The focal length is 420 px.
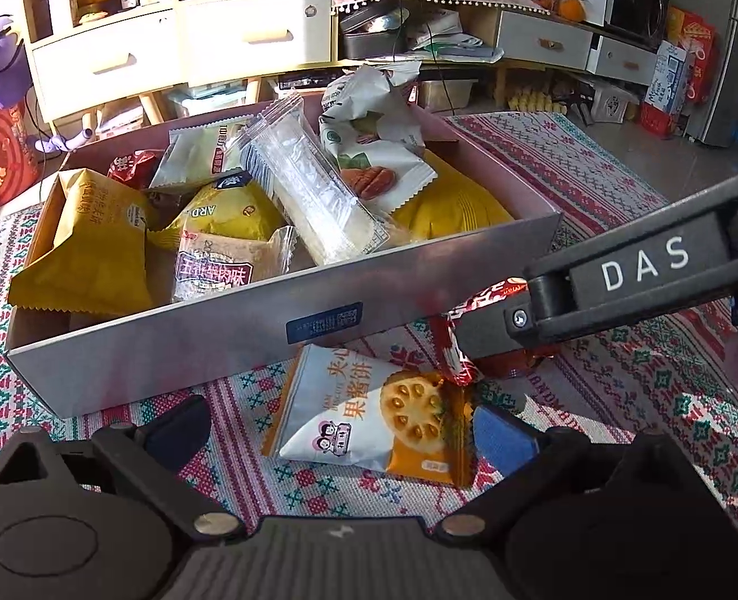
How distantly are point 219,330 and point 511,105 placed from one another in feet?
4.87

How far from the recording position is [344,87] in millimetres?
178

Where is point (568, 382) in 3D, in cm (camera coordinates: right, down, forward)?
(8.9, 3.6, 17.0)

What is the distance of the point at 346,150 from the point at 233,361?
0.10m

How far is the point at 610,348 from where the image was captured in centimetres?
18.5

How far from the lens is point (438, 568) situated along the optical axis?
0.166 ft

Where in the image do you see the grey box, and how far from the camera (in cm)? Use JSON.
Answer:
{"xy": [242, 325], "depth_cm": 14.6}

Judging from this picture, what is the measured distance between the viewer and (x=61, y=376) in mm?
123

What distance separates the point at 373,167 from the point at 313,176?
0.099ft

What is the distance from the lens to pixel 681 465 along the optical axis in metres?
0.07

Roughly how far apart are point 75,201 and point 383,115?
0.500 feet

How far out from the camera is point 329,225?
0.577 ft

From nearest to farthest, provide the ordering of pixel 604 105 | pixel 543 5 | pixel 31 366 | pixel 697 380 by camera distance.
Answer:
pixel 31 366 → pixel 697 380 → pixel 543 5 → pixel 604 105

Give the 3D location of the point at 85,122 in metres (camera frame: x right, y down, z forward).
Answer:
(-0.706, -0.456, 0.814)

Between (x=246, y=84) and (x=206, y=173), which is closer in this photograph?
(x=206, y=173)

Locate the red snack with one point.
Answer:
(452, 353)

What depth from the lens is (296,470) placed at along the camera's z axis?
137 mm

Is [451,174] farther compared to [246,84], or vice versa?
[246,84]

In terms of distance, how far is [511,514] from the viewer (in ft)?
0.21
